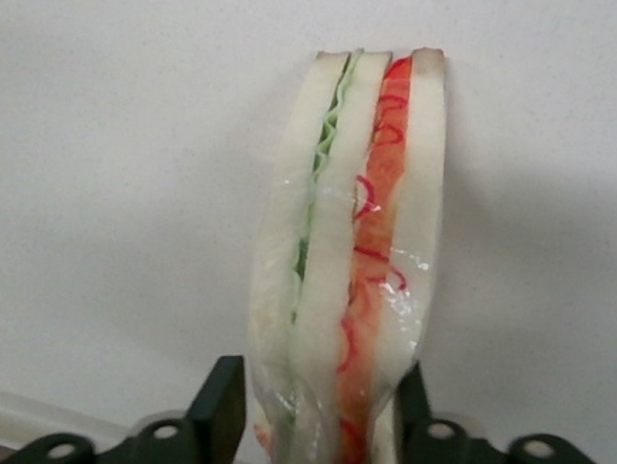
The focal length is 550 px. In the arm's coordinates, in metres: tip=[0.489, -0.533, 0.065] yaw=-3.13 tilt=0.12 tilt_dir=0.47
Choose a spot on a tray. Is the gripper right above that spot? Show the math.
Tray: at (122, 17)
Where the gripper would land: (321, 383)
Gap right in the image ≈ -0.083 m
Gap up in the image ≈ 0.112 m
Image right, in the arm's axes = (cos(yaw), sin(yaw)) = (cos(-3.13), sin(-3.13)) = (-1.000, -0.012)
Image up, in the arm's axes = (-sin(yaw), cos(yaw)) = (0.012, -1.000)
Move = gap right · image right + gap up · image up = -0.083 · (-1.000, -0.012) + 0.112 · (0.012, -1.000) = (0.084, -0.111) m
New position = tip + move = (0.489, -0.533) + (0.084, -0.111) = (0.573, -0.644) m
Distance to move = √(0.084² + (-0.111)²) = 0.139 m
Lined up (within 0.02 m)? 0.139 ≥ 0.02, so no
